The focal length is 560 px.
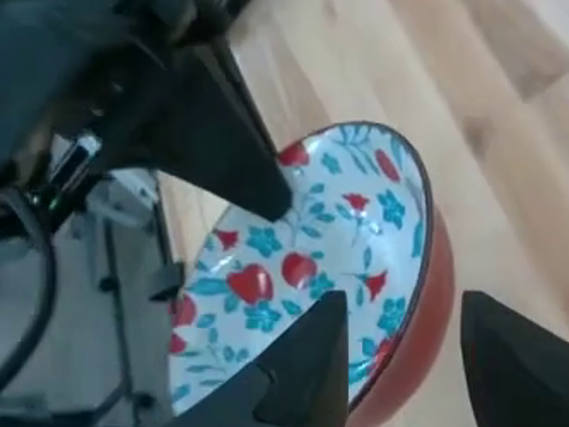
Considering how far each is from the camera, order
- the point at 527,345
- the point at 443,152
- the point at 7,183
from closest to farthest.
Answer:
the point at 527,345 → the point at 7,183 → the point at 443,152

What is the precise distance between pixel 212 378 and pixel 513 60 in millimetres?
263

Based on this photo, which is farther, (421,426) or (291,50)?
(291,50)

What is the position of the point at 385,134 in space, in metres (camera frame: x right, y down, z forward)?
(0.036, -0.028, 0.192)

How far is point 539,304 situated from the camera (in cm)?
29.7

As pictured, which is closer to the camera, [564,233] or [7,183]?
[7,183]

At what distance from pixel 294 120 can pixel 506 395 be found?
416 mm

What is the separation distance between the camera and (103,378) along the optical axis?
2.249 m

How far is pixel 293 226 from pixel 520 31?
0.709ft

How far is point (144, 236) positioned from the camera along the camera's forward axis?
2.285 m

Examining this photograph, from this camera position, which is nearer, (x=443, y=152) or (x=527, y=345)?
(x=527, y=345)

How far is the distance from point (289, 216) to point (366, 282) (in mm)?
43

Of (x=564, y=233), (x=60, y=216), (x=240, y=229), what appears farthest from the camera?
(x=60, y=216)

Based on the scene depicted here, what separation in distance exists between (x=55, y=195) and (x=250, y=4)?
39.1 cm

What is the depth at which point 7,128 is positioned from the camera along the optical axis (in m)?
0.155

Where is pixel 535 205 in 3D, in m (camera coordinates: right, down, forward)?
(0.147, -0.004, 0.308)

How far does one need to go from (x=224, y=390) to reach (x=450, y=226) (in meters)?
0.304

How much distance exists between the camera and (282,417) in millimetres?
61

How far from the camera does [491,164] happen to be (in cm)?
33.4

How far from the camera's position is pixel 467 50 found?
36.2 centimetres

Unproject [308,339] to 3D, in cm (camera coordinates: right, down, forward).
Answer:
(0.4, 1.9, 8.3)

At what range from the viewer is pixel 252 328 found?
230 mm

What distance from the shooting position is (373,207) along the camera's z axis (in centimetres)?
20.9
